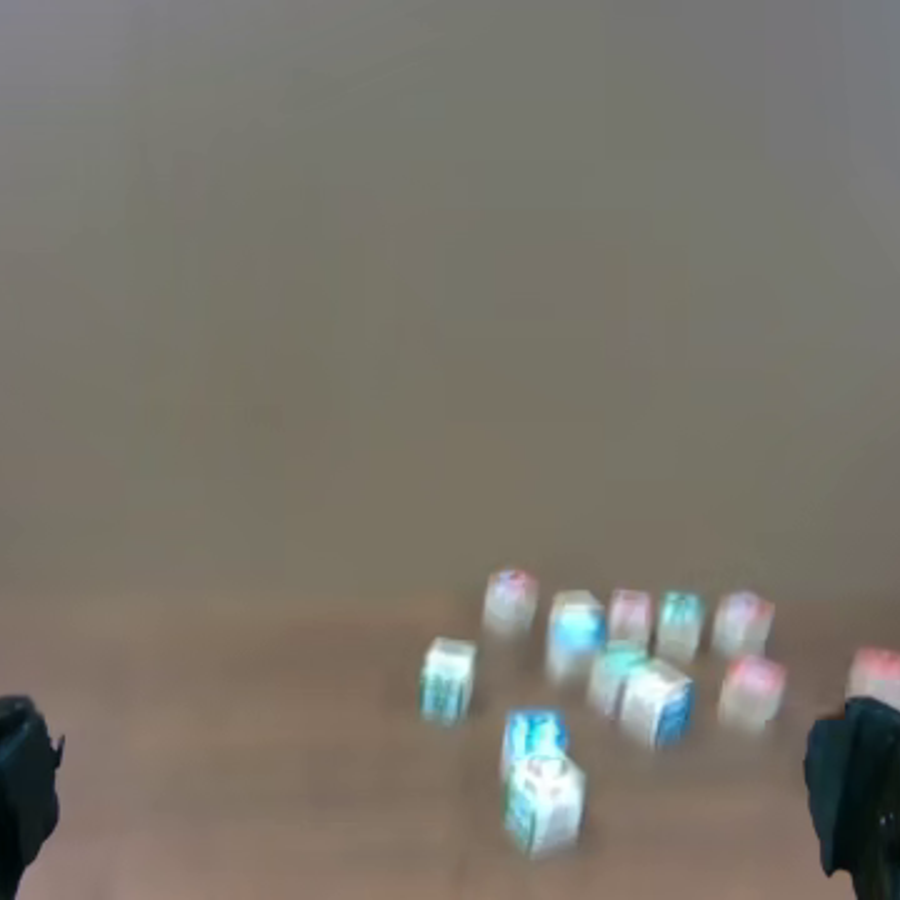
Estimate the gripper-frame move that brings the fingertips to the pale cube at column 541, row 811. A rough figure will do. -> right 5 cm; down 27 cm; forward 22 cm
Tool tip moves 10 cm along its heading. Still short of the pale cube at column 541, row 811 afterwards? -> yes
